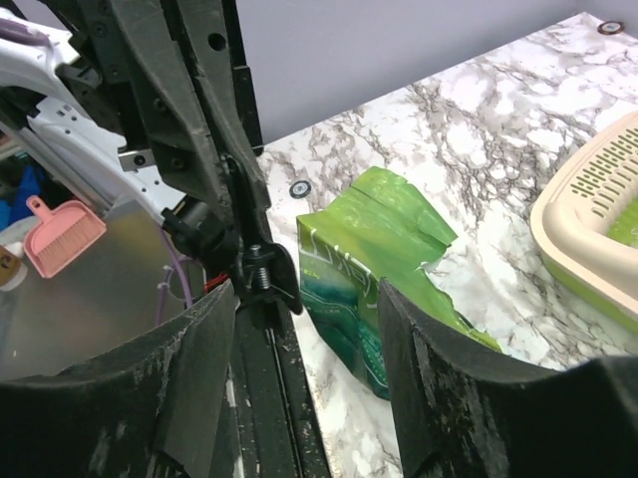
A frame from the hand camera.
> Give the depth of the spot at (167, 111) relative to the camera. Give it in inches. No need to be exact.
8 inches
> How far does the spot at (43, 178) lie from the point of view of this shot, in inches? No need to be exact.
83 inches
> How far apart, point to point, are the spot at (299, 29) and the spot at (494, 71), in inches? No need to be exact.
15 inches
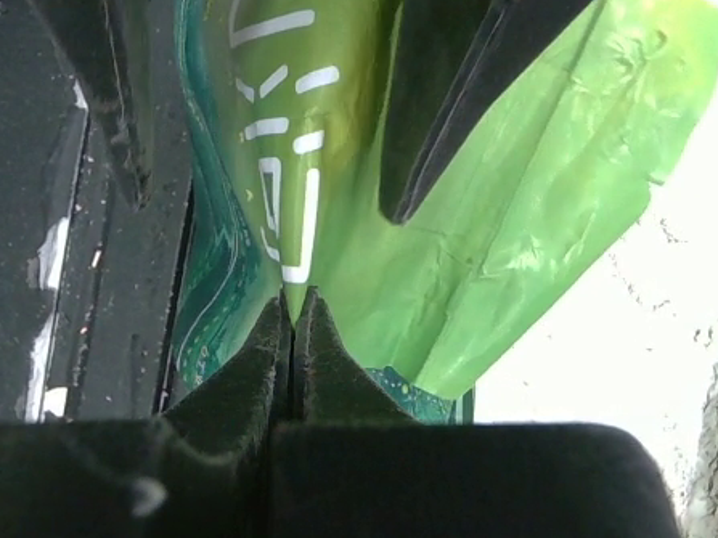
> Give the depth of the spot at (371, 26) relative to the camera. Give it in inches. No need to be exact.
5 inches
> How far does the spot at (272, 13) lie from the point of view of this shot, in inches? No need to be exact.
5 inches
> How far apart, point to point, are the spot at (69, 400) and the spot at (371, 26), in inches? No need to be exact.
11 inches
